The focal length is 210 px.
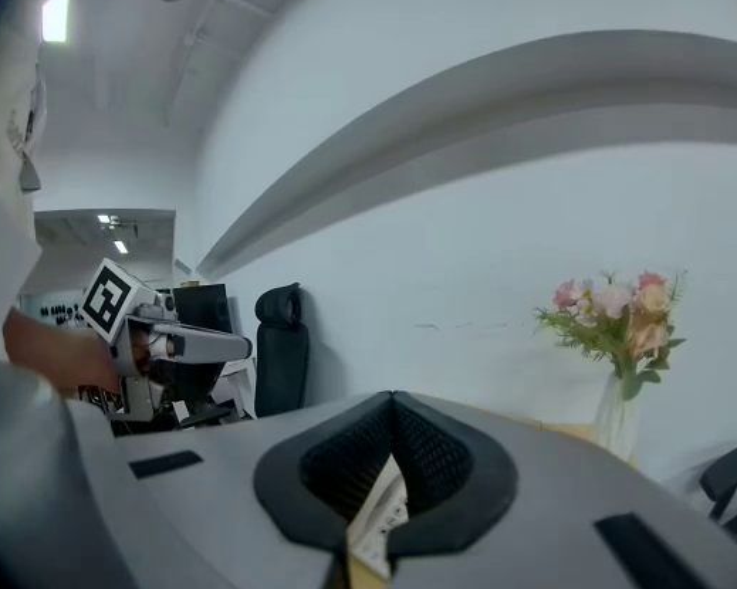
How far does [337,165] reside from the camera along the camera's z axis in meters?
0.616

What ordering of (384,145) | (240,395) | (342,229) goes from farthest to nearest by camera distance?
(240,395)
(342,229)
(384,145)

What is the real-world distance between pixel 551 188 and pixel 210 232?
71.21 inches

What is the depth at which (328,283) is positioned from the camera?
77.2cm

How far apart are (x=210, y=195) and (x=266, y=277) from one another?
3.077ft

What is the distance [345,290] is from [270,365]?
20.44 inches

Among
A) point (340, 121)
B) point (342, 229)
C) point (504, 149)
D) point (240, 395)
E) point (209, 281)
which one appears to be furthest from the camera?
point (209, 281)

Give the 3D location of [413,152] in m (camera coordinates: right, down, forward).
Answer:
(0.112, -0.380, 0.501)

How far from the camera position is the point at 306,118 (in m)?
0.531

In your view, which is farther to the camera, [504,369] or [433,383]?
[433,383]

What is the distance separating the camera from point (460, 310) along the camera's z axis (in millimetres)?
471

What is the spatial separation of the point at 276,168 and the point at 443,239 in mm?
597

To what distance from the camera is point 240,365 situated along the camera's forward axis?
1.345 metres

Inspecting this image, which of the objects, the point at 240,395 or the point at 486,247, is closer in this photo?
the point at 486,247

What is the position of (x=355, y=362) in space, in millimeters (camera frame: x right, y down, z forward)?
(-47, 235, 727)

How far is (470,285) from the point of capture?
1.473 ft

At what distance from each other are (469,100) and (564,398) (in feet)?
2.268

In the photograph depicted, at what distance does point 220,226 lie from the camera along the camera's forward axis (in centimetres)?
113.8

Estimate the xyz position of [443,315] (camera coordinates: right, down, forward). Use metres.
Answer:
(0.183, 0.053, 0.501)

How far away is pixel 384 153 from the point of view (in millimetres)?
559

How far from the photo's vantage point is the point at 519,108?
0.314m

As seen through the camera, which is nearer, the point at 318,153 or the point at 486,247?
the point at 486,247

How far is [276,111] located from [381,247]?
709mm
